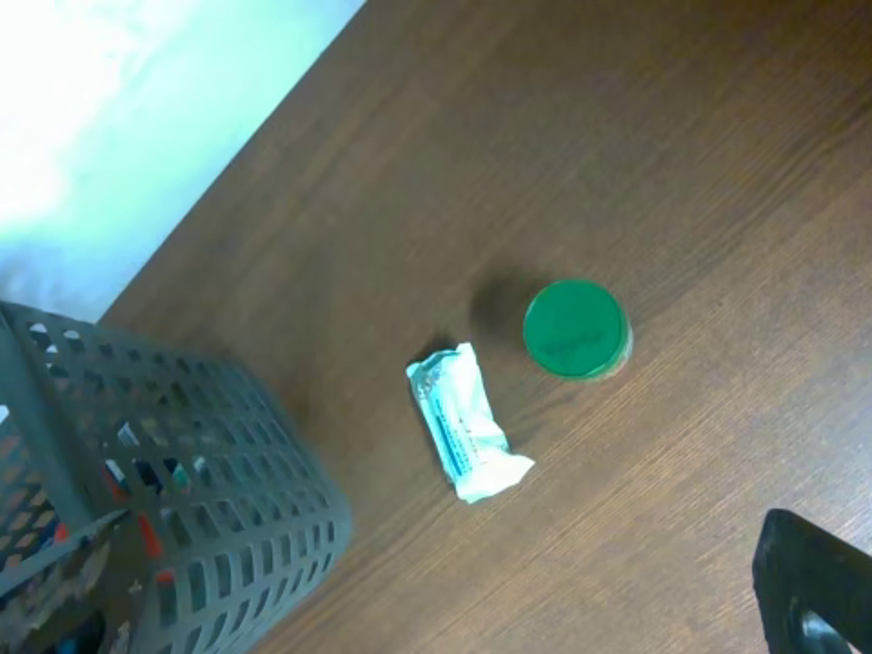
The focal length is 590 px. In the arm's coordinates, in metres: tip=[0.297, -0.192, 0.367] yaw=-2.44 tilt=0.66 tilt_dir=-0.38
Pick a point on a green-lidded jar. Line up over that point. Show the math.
Green-lidded jar: at (576, 329)
Spot straight below the gripper: (629, 438)
Offset right in the picture: about -0.025 m
Offset up in the picture: about 0.074 m
Picture right, in the arm's axes = (cos(yaw), sin(yaw)) = (cos(-2.44), sin(-2.44)) = (-0.764, -0.645)
Picture up, in the arm's axes = (-sin(yaw), cos(yaw)) = (0.645, -0.764)
Move = offset right * picture right + offset up * picture up = -0.025 * (-0.764, -0.645) + 0.074 * (0.645, -0.764) = (0.067, -0.040) m
Goal = tip + move = (0.297, -0.192) + (0.067, -0.040) = (0.364, -0.232) m
Length of the move = sqrt(0.067^2 + (-0.040)^2) = 0.078 m
Lined up already (within 0.02 m)? 0.078 >= 0.02, so no
